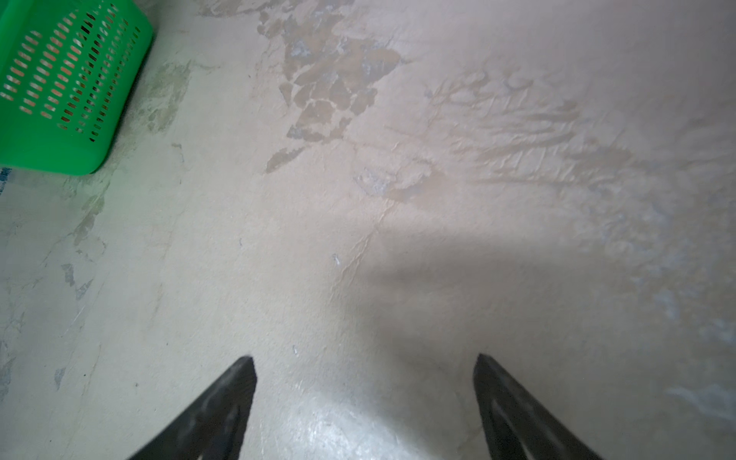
Taking depth into account, the point at (293, 385) and the point at (422, 29) are twenty-one centimetres apart.
The camera is separated from the point at (422, 29) by sixteen centimetres.
Measured from the camera, the point at (293, 385) is fourteen centimetres away.
Looking through the camera, the point at (97, 379) is about twenty-one centimetres away.
Of the pair the point at (271, 63) and the point at (142, 98), the one farther out is the point at (142, 98).
